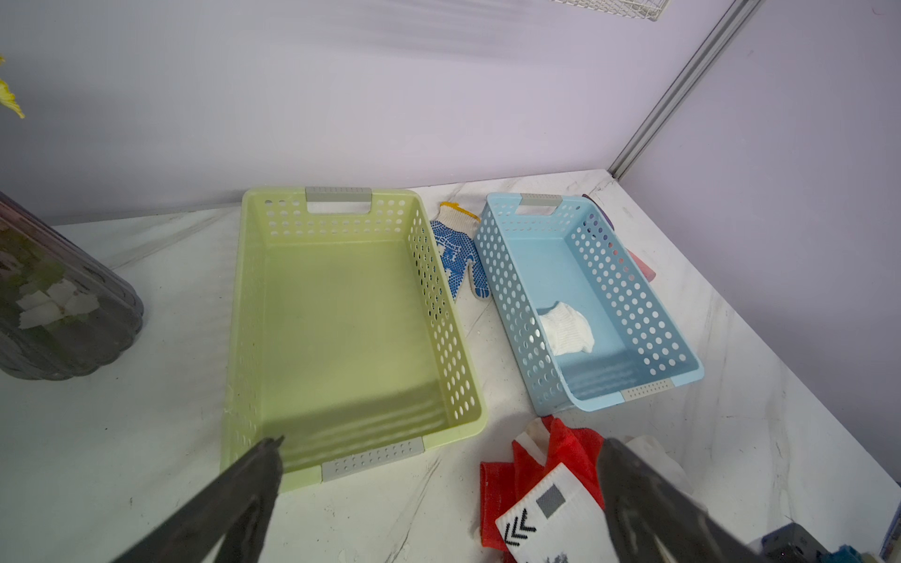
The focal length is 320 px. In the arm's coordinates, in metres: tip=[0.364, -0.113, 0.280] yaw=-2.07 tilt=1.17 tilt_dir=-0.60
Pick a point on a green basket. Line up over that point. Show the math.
Green basket: at (352, 376)
Spot straight below the gripper: (376, 523)
Gap right in the picture ≈ -0.044 m
Gap up in the picture ≈ 0.123 m
Picture right, in the arm's axes = (cos(yaw), sin(yaw)) = (cos(-2.07), sin(-2.07)) = (-0.479, -0.878)
Picture up, in the arm's axes = (-sin(yaw), cos(yaw)) = (0.878, -0.479)
Move = gap right × picture right + gap up × picture up = -0.044 × (-0.479, -0.878) + 0.123 × (0.878, -0.479) = (0.129, -0.020) m
Target = tip + move = (0.364, -0.113) + (0.129, -0.020) = (0.493, -0.133) m
Length of the move = √(0.129² + (-0.020)²) = 0.131 m
Lined up before the move (within 0.02 m)? 0.131 ≥ 0.02, so no
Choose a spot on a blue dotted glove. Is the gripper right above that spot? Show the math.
Blue dotted glove: at (455, 225)
Spot straight below the gripper: (376, 523)
Gap right in the picture ≈ 0.077 m
Gap up in the picture ≈ 0.371 m
Picture right, in the arm's axes = (cos(yaw), sin(yaw)) = (cos(-2.07), sin(-2.07)) = (-0.479, -0.878)
Picture up, in the arm's axes = (-sin(yaw), cos(yaw)) = (0.878, -0.479)
Move = gap right × picture right + gap up × picture up = 0.077 × (-0.479, -0.878) + 0.371 × (0.878, -0.479) = (0.289, -0.245) m
Target = tip + move = (0.364, -0.113) + (0.289, -0.245) = (0.653, -0.358) m
Length of the move = √(0.289² + (-0.245)²) = 0.379 m
Lined up (within 0.02 m)? 0.379 ≥ 0.02, so no
